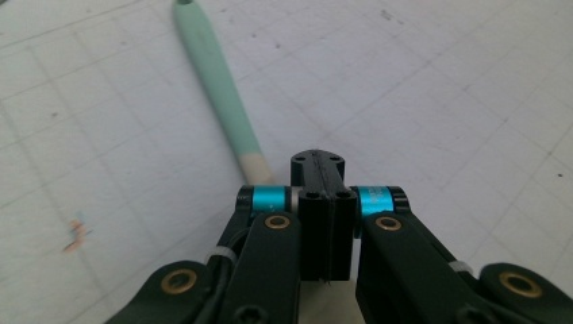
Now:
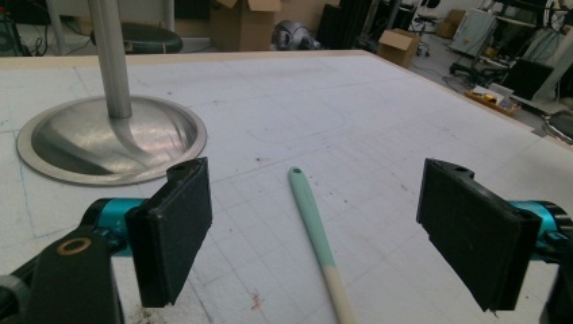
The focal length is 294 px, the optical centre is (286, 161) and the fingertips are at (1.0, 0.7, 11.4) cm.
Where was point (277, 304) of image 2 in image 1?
[114, 236]
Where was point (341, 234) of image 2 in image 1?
[258, 101]
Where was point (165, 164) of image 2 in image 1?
out of view
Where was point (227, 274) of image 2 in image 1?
[30, 194]
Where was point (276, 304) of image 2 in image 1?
[112, 236]
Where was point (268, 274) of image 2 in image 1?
[107, 186]
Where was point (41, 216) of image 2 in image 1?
out of view
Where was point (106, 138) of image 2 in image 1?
out of view
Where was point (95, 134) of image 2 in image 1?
out of view
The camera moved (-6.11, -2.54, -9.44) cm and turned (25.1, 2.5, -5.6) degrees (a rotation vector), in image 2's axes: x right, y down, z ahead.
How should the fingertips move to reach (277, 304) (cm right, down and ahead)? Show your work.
Same point in image 1: (114, 236)
Lens distortion: small
Corrected for the turn = (114, 236) rotated by (-25.1, -2.5, 5.6) degrees = (36, 382)
Parallax in x = 36 - 277 = -241 px
Pixels from centre = 36 - 286 = -250 px
Depth = (focal length * move right - pixels from centre * move ahead) / parallax = (294 * (-6.11) - (-250) * (-9.44)) / (-241) = (-1796.34 - 2360) / (-241) = -4156.34 / (-241) = 17.2 cm
Right of the camera = (x - centre x) * depth / focal length = (277 - 286) * 17.2 / 294 = -0.5 cm
Down from the camera = (y - centre y) * depth / focal length = (304 - 161) * 17.2 / 294 = 8.4 cm
From the fingertips = (right, down, depth) - fingertips = (-0.5, 8.4, 17.2) - (1.0, 0.7, 11.4) = (-1.5, 7.7, 5.8) cm
Between the fingers? no
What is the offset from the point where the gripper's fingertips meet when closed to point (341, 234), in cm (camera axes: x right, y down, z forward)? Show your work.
Same point in image 1: (258, 101)
Lens distortion: small
Corrected for the turn = (258, 101) rotated by (-25.1, -2.5, 5.6) degrees = (244, 229)
Parallax in x = 244 - 341 = -97 px
Pixels from centre = 244 - 286 = -42 px
Depth = (focal length * move right - pixels from centre * move ahead) / parallax = (294 * (-6.11) - (-42) * (-9.44)) / (-97) = (-1796.34 - 396.48) / (-97) = -2192.82 / (-97) = 22.6 cm
Right of the camera = (x - centre x) * depth / focal length = (341 - 286) * 22.6 / 294 = 4.2 cm
Down from the camera = (y - centre y) * depth / focal length = (234 - 161) * 22.6 / 294 = 5.6 cm
From the fingertips = (right, down, depth) - fingertips = (4.2, 5.6, 22.6) - (1.0, 0.7, 11.4) = (3.2, 4.9, 11.2) cm
Between the fingers? no
